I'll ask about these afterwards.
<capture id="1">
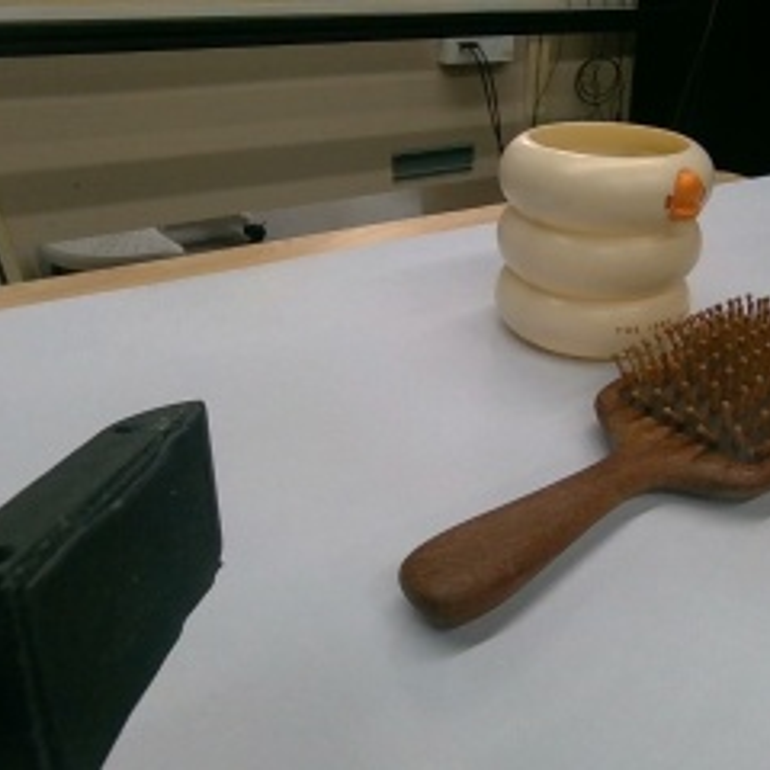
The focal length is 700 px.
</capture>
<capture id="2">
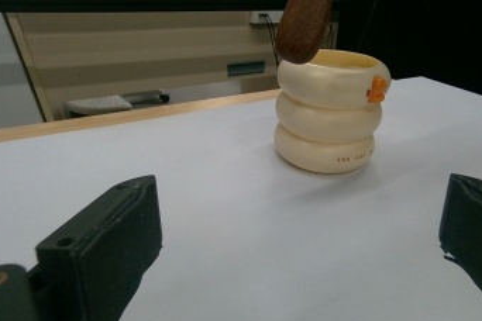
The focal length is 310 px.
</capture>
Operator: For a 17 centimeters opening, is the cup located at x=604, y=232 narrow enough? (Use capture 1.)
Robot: yes
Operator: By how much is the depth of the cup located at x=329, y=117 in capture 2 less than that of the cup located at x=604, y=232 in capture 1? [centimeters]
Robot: 5.3
